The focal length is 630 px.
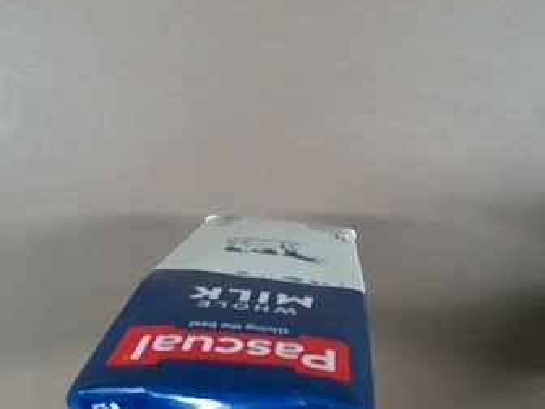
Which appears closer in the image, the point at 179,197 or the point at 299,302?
the point at 299,302

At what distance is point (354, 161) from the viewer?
0.43m

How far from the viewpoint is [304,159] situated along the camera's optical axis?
0.43 m

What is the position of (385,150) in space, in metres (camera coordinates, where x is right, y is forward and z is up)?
(0.076, 0.431, 0.036)

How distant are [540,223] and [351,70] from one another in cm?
17.0

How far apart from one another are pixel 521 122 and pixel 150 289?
1.094 feet

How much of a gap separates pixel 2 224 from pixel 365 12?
0.28m

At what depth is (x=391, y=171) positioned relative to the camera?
17.06 inches

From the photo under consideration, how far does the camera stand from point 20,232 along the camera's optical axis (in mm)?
431

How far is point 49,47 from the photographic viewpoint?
0.42m

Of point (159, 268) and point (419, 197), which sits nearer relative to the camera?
point (159, 268)

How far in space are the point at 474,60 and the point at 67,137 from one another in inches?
10.88

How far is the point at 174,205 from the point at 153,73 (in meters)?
0.09

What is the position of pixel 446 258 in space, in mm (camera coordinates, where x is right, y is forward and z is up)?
(122, 441, -38)

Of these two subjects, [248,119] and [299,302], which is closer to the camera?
[299,302]

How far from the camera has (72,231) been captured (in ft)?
1.42

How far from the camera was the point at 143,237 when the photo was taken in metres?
0.43

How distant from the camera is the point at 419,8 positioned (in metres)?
0.42

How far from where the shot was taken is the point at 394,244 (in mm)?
439

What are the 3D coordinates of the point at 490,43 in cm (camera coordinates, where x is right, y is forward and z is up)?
(14.4, 42.5, 10.6)

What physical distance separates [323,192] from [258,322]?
27.5 cm

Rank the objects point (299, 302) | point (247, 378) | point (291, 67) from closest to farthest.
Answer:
point (247, 378) → point (299, 302) → point (291, 67)

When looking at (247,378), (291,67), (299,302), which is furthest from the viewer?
(291,67)
